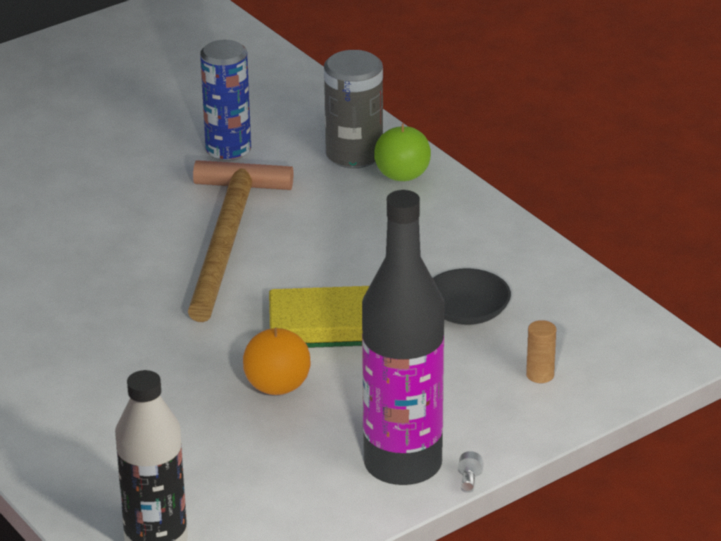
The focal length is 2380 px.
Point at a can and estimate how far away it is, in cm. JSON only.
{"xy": [226, 99], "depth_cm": 267.8}
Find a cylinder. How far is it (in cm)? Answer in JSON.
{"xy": [541, 351], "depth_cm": 236.2}
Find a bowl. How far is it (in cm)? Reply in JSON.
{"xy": [472, 295], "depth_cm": 250.3}
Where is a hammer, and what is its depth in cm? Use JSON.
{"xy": [229, 220], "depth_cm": 258.5}
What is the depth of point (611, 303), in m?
2.495
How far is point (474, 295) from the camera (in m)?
2.503
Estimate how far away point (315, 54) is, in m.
4.524
